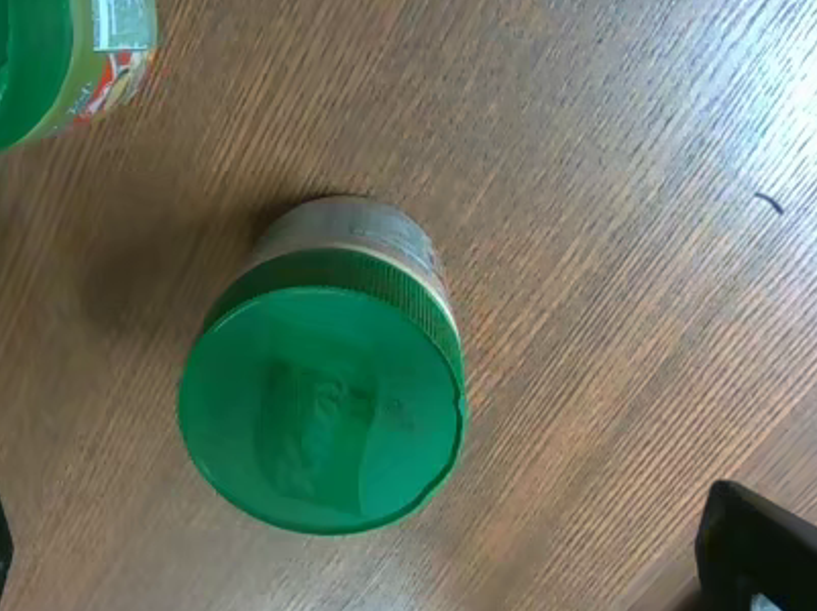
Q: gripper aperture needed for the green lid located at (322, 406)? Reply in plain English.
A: For the green lid located at (322, 406), the width is 0.062 meters.
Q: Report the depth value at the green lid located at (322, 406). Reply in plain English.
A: The green lid located at (322, 406) has a depth from the camera of 0.148 meters.
